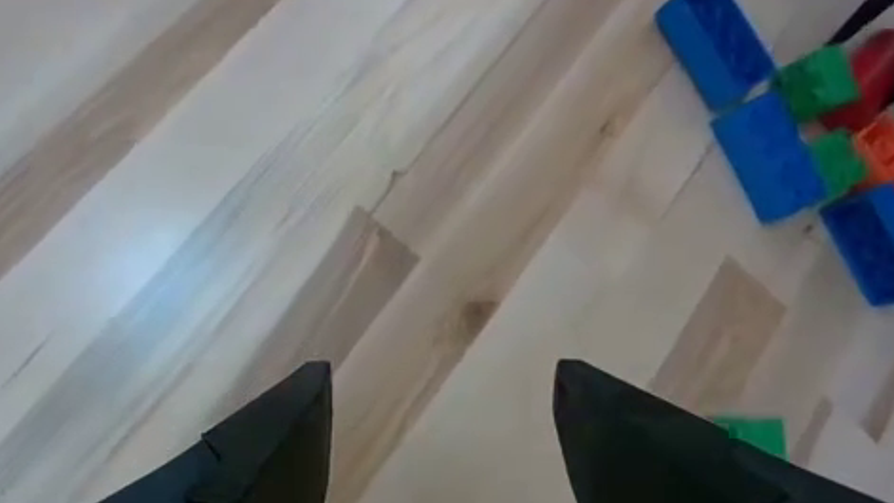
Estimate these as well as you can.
Q1. To back off from the small green block at pixel 817,82, should the gripper slide right or left?
A1. left

Q2. Would the gripper's fingertips be short of the small green block at pixel 817,82 after a 60 centimeters push forward?
A2. no

